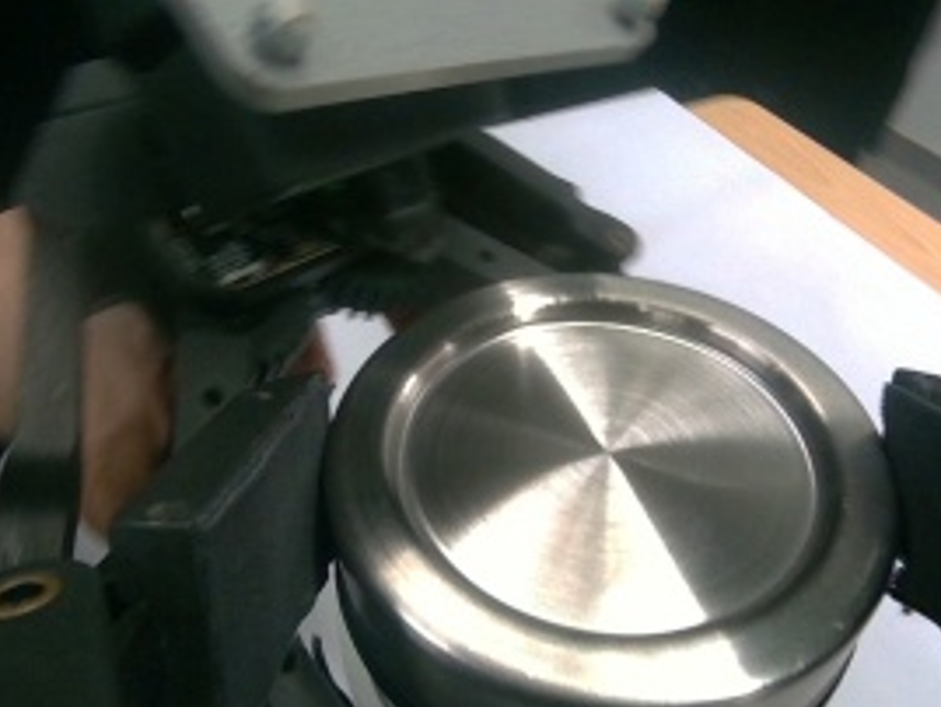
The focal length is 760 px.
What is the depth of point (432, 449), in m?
0.09
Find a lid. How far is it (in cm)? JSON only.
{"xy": [606, 477], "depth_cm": 9.0}
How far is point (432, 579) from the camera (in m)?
0.08
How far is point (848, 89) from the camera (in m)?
1.63
